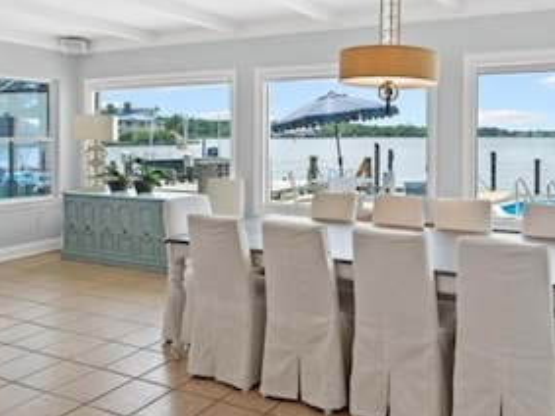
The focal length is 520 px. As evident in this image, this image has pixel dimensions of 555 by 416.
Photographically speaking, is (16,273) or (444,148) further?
(16,273)

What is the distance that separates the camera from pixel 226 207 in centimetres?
533

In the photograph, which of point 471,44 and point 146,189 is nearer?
point 471,44

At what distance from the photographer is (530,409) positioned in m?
2.26

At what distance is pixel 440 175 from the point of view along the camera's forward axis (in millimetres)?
4601

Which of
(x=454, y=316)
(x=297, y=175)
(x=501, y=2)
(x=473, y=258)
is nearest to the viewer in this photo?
(x=473, y=258)

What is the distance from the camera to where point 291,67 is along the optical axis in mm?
5418

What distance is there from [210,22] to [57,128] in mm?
2915

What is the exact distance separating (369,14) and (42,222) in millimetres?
4902

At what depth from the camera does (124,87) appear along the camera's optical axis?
6.91m

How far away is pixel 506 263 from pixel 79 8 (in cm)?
468

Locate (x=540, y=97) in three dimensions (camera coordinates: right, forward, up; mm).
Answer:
(2331, 4145, 971)

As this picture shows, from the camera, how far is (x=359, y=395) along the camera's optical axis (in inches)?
110

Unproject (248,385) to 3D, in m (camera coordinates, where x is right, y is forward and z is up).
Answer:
(-0.12, 3.25, -0.99)

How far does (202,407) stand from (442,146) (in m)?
2.86

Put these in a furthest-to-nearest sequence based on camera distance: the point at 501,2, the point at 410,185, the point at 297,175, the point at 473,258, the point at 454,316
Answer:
1. the point at 297,175
2. the point at 410,185
3. the point at 501,2
4. the point at 454,316
5. the point at 473,258

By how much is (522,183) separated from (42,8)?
15.3ft

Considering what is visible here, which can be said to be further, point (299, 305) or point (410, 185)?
point (410, 185)

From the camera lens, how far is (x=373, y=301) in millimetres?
2644

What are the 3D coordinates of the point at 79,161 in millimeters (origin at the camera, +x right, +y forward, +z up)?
(-2464, 7482, 675)

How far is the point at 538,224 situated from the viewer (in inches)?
125

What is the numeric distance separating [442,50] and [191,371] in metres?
3.26

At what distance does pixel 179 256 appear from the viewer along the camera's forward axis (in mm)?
3745
